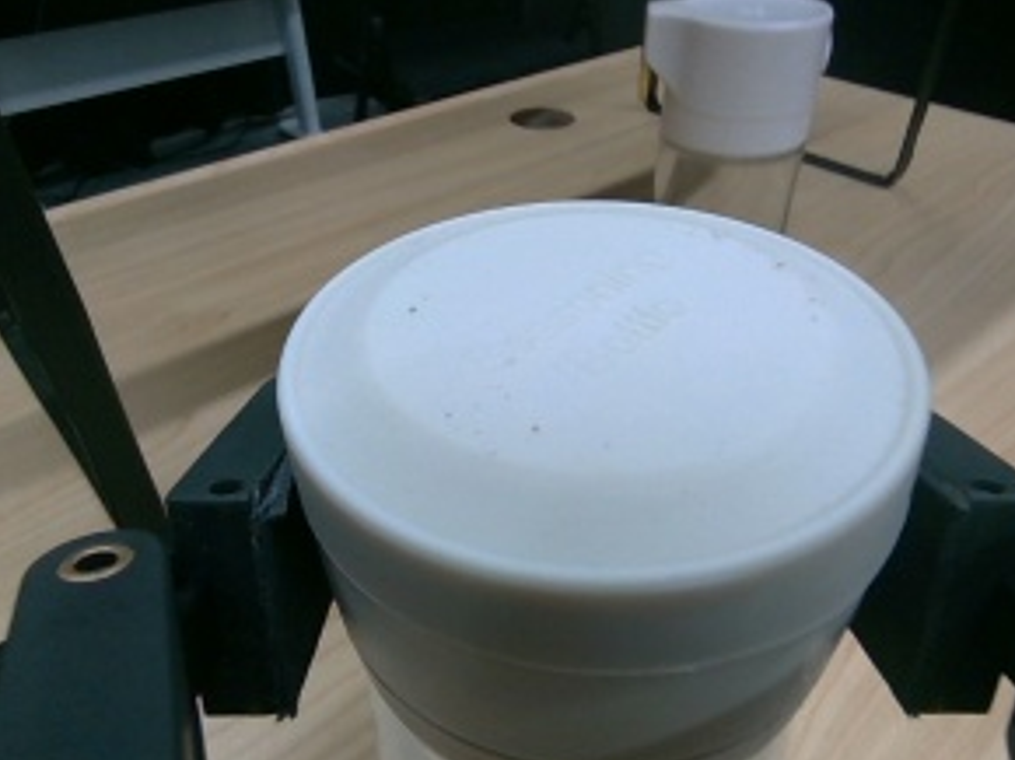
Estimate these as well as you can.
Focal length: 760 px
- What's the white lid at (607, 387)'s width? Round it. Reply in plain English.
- The physical width of the white lid at (607, 387) comes out to 6 cm.
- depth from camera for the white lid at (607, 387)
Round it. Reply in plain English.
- The picture puts the white lid at (607, 387) at a depth of 7 cm.
